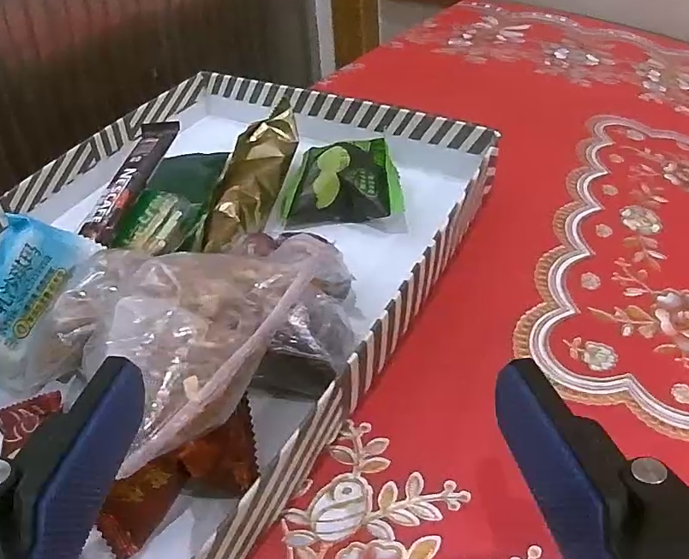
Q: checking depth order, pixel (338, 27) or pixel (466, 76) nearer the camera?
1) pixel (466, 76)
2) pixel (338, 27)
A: 1)
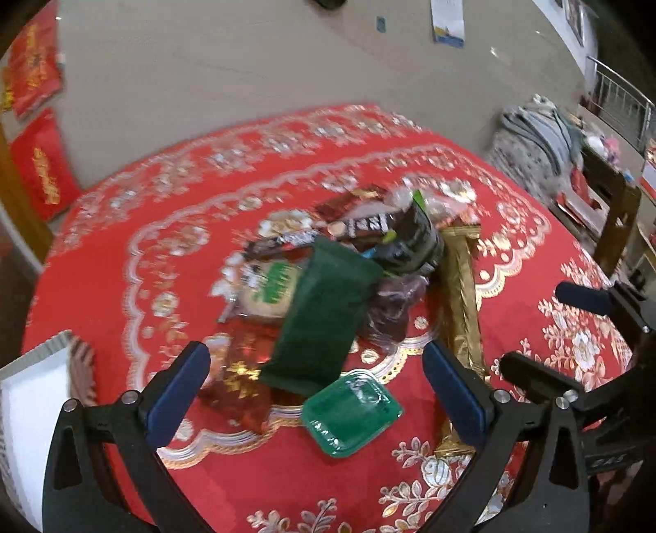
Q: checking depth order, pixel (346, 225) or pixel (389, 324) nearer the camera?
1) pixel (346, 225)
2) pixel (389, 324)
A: 2)
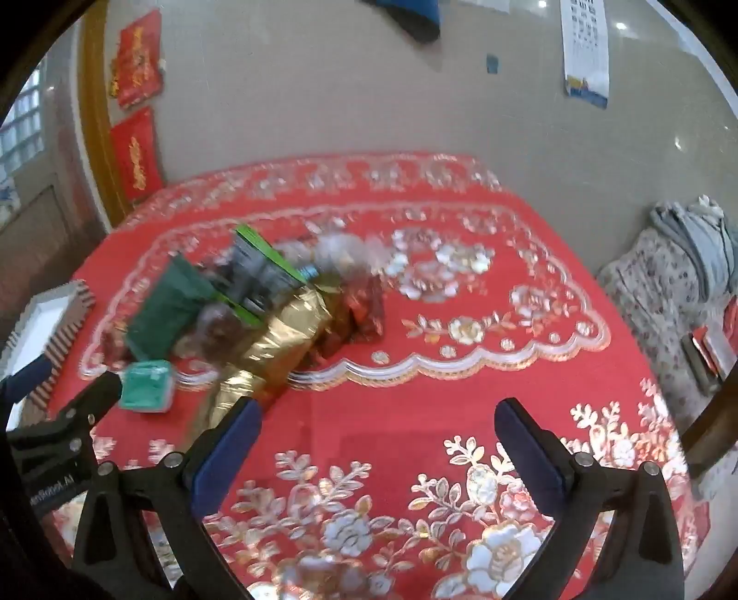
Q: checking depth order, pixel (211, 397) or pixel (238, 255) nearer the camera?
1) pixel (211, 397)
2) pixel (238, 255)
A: 1)
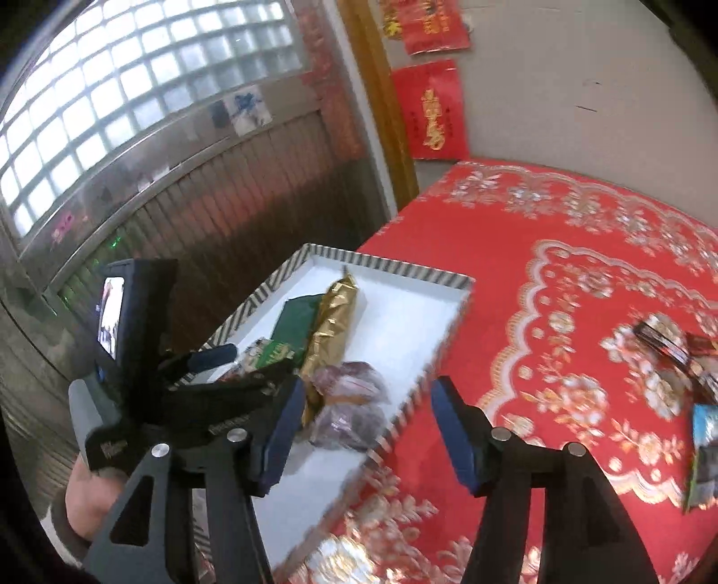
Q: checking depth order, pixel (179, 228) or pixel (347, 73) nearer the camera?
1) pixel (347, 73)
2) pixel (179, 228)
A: 2)
